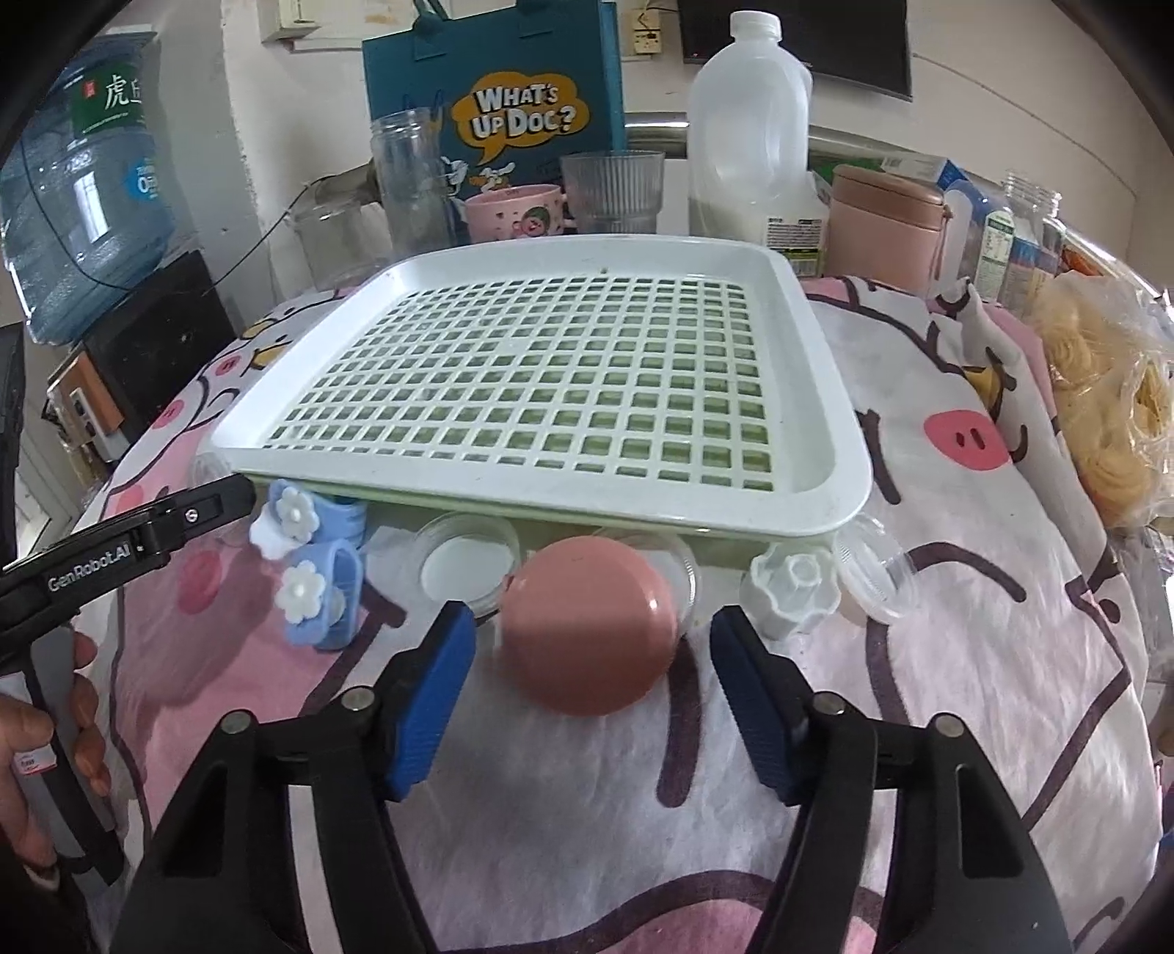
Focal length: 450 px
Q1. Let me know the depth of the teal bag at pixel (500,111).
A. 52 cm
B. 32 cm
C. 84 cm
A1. B

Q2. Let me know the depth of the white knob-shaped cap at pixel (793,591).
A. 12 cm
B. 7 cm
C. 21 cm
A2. A

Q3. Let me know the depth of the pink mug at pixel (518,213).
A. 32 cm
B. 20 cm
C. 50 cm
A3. A

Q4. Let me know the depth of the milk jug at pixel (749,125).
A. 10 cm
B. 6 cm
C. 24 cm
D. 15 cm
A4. C

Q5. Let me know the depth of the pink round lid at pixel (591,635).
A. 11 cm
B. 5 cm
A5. A

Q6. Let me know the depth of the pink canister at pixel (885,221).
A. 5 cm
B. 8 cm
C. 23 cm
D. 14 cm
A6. C

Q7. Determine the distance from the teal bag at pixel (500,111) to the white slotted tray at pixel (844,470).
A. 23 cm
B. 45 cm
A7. B

